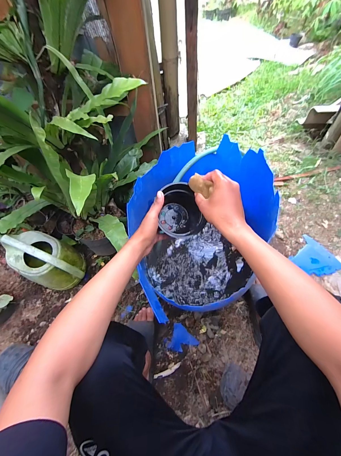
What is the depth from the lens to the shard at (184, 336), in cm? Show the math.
Edges: (174, 323), (196, 345)
Real size parallel to the image plane ≈ 11.8 cm
Size in the image = sqrt((196 - 174)^2 + (345 - 323)^2) = 31 px
Focal length ≈ 210 px
Depth = focal length * real size / size in the image = 210 * 11.8 / 31 = 79.9 cm
